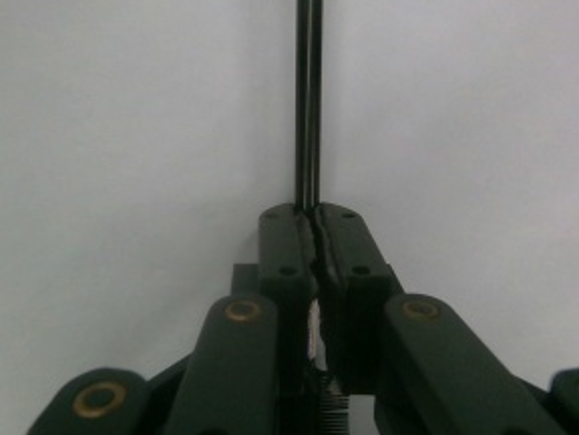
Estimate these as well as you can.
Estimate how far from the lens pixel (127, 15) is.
10.6 cm.
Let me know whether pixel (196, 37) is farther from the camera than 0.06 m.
Yes.
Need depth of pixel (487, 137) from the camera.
12.7 cm.
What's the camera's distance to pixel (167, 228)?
11.1 cm.
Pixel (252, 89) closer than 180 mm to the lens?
Yes.
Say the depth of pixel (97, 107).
10.6 cm.
